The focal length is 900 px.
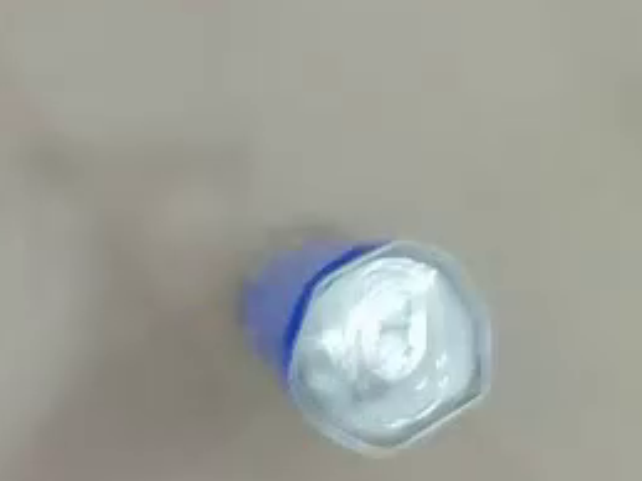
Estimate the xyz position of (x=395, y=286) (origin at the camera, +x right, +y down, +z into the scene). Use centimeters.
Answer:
(1.8, 1.1, 22.0)

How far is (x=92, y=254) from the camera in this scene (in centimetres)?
33.6

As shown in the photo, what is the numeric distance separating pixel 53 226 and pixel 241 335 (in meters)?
0.08

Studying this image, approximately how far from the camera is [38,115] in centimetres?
33.1

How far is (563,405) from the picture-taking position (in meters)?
0.38

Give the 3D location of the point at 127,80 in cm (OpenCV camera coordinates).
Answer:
(-7.5, -6.1, 33.7)

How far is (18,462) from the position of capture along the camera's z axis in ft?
1.09

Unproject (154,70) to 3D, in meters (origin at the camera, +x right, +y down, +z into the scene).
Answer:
(-0.065, -0.065, 0.338)

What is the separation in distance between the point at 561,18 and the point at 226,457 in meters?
0.23

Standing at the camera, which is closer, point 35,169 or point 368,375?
point 368,375

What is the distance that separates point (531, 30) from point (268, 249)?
143 millimetres

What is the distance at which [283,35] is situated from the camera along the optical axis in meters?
0.35

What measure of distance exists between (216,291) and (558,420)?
15.7 centimetres

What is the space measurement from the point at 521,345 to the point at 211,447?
0.14m

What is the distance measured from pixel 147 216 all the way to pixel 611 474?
23.1 cm

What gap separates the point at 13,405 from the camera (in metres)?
0.33

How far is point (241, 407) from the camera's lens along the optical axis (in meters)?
0.35

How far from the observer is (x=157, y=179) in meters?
0.34

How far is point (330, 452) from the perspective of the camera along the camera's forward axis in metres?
0.36
